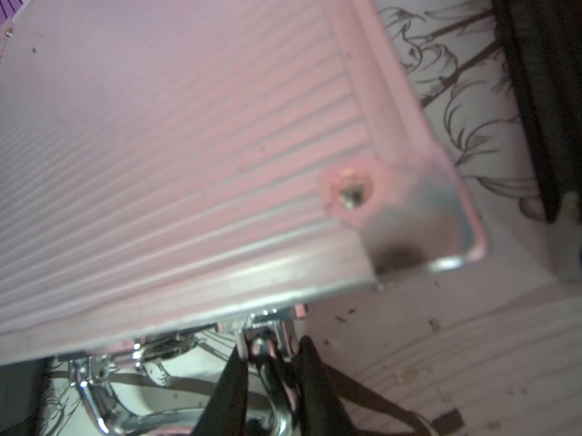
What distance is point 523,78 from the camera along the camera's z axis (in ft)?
0.29

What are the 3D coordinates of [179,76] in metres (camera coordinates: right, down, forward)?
(-0.032, -0.038, 0.067)

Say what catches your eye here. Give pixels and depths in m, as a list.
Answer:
- chrome latch [262, 340]: 0.085 m

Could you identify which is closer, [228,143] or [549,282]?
[228,143]

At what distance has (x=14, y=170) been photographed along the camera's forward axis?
96 mm

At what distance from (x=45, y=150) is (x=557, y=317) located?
18.1 centimetres

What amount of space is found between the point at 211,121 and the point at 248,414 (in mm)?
106

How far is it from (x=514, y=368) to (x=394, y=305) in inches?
1.35

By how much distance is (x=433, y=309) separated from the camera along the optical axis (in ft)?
0.29

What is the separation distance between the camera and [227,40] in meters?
0.06

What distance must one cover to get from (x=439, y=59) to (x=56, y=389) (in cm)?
27.8

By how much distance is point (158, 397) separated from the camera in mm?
121

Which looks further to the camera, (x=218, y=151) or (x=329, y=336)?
(x=329, y=336)

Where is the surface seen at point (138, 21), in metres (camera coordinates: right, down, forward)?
(-0.054, -0.065, 0.082)

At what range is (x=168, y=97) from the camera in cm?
6.7

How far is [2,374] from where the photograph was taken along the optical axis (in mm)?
134

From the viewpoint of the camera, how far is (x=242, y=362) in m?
0.08
